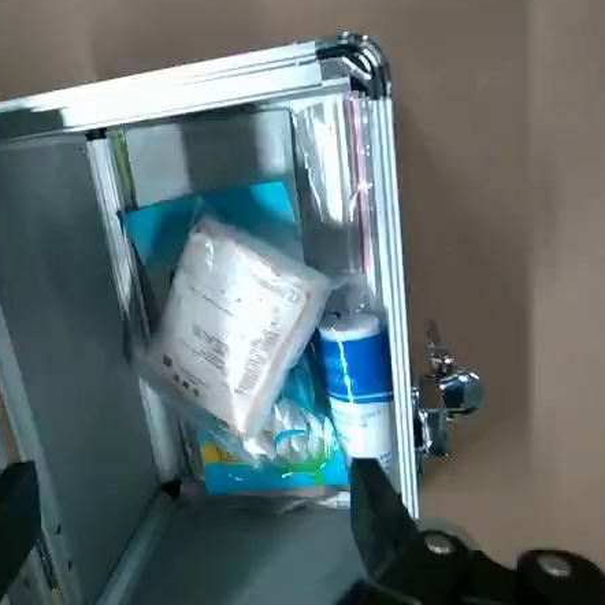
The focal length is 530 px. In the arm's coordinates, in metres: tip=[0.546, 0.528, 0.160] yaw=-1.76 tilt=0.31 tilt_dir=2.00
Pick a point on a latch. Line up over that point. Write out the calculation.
Latch: at (448, 393)
Spot straight below the gripper: (269, 326)
Offset right in the picture ≈ 0.075 m
Offset up in the picture ≈ 0.002 m
Picture right, in the arm's axes = (cos(yaw), sin(yaw)) = (cos(-1.76), sin(-1.76)) = (-0.188, -0.982)
Picture up, in the arm's axes = (-sin(yaw), cos(yaw)) = (0.982, -0.188)
Move = offset right · picture right + offset up · picture up = 0.075 · (-0.188, -0.982) + 0.002 · (0.982, -0.188) = (-0.012, -0.074) m
Target = tip + move = (0.546, 0.528) + (-0.012, -0.074) = (0.534, 0.454) m
Length of the move = √((-0.012)² + (-0.074)²) = 0.075 m
Already lined up (within 0.02 m)? 0.075 ≥ 0.02, so no
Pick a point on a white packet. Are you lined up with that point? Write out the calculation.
White packet: at (244, 307)
Spot straight below the gripper: (269, 326)
Offset right in the picture ≈ -0.014 m
Offset up in the picture ≈ 0.008 m
Picture right, in the arm's axes = (cos(yaw), sin(yaw)) = (cos(-1.76), sin(-1.76)) = (-0.188, -0.982)
Picture up, in the arm's axes = (-sin(yaw), cos(yaw)) = (0.982, -0.188)
Move = offset right · picture right + offset up · picture up = -0.014 · (-0.188, -0.982) + 0.008 · (0.982, -0.188) = (0.010, 0.012) m
Target = tip + move = (0.546, 0.528) + (0.010, 0.012) = (0.556, 0.540) m
Length of the move = √(0.010² + 0.012²) = 0.016 m
Lined up (within 0.02 m)? 0.016 < 0.02, so yes
